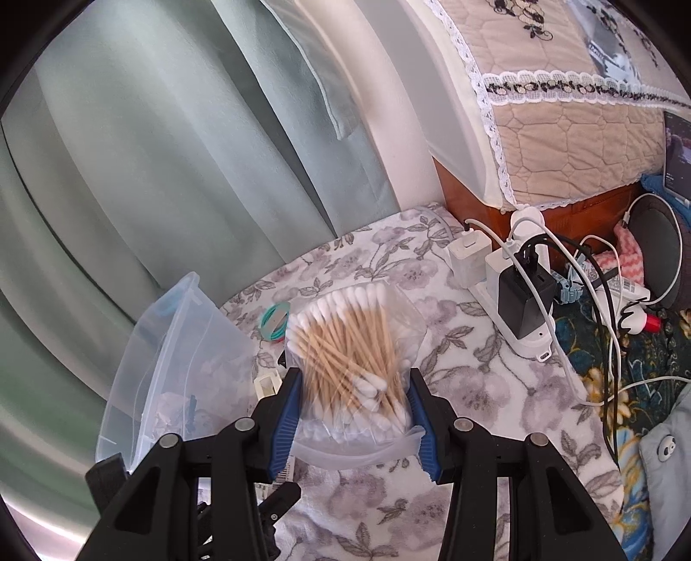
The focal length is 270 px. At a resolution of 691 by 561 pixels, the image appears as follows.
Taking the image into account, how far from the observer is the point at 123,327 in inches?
15.94

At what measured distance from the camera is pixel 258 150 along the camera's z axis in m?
0.32

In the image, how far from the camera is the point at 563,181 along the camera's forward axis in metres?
0.21

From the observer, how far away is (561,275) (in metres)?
0.28

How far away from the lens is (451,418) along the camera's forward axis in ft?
0.26

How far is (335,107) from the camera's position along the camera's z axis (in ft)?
0.88

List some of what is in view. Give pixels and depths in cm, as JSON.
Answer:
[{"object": "bagged cotton swabs", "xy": [352, 367], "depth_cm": 10.4}]

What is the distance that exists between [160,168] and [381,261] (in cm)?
40.2

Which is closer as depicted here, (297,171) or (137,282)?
(297,171)

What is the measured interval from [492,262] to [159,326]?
52.3 centimetres

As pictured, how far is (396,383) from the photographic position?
0.342ft

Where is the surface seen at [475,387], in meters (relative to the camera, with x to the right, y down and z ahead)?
(0.123, 0.083, 0.233)

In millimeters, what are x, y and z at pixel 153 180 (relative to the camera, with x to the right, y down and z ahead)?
(-321, -200, 307)

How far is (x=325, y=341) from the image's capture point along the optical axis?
11.8 cm

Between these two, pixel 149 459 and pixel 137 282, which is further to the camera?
pixel 137 282

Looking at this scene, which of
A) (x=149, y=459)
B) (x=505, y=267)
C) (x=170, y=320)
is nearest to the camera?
(x=149, y=459)

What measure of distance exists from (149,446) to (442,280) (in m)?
0.39

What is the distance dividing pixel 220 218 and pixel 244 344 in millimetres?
226
